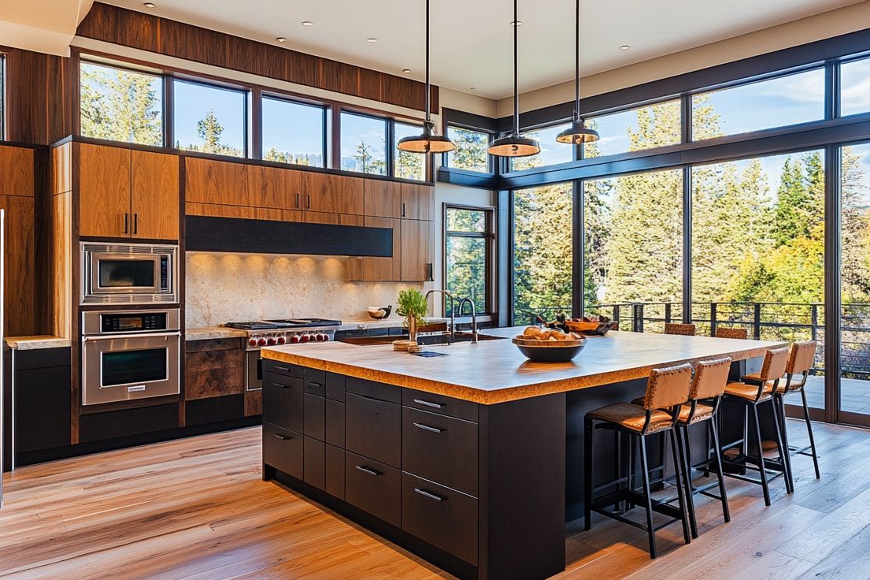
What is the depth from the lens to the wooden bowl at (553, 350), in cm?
338.3
